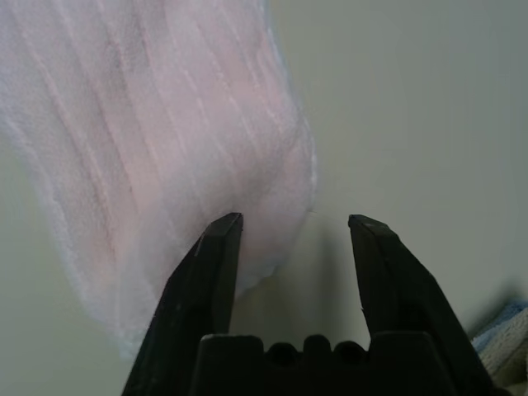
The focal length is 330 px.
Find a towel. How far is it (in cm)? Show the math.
Pixel: (153, 119)
Opposite edges: (31, 177), (315, 177)
Size in the image = 315 − 31 = 284 px
Real size ≈ 13.6 cm
Distance from the camera = focal length × real size ÷ size in the image = 330 × 13.6 ÷ 284 = 15.8 cm
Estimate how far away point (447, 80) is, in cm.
24.0
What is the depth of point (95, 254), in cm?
14.0
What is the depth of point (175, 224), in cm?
14.3
